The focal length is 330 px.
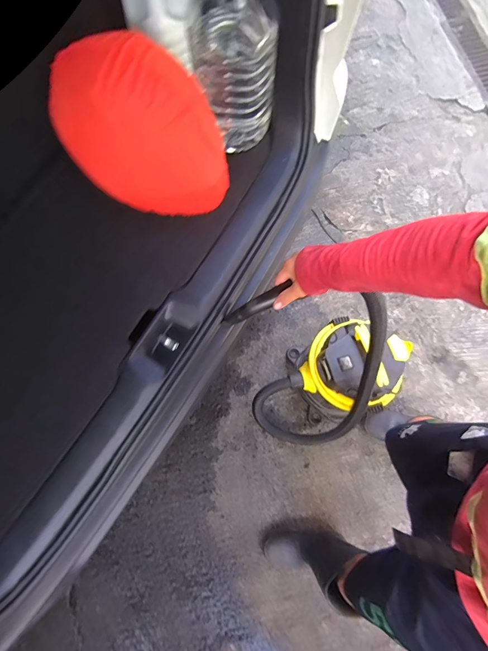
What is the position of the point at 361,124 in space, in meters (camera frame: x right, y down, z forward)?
(0.552, -0.946, 1.547)

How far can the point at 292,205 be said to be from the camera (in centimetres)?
79.6

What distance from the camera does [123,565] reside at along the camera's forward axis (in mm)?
1086

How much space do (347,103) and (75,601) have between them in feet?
7.538

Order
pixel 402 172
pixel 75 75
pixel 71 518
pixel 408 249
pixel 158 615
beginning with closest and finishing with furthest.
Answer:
pixel 408 249 < pixel 75 75 < pixel 71 518 < pixel 158 615 < pixel 402 172

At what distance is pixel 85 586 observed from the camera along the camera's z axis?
3.511 ft

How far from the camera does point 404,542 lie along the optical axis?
0.551 metres

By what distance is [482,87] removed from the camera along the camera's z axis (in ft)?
5.182

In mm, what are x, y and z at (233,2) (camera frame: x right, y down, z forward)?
(-17, -525, 535)

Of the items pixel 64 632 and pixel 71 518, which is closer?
pixel 71 518

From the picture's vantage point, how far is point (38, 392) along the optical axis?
25.40 inches

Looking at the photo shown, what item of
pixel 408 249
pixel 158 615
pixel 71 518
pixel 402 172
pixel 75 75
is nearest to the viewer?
pixel 408 249

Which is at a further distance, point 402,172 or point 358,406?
point 402,172

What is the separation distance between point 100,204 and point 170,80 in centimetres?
26.4

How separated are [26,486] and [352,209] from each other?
58.50 inches

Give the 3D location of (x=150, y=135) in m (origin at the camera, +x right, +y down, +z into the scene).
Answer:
(-0.163, -0.330, 0.574)

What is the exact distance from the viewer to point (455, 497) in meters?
0.538

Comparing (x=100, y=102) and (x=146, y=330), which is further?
(x=146, y=330)

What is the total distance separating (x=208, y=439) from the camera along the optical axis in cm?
121.1

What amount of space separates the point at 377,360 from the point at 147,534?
954 millimetres

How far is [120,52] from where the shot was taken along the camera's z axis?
19.85 inches

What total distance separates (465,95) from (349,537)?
78.99 inches

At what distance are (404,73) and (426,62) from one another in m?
0.128
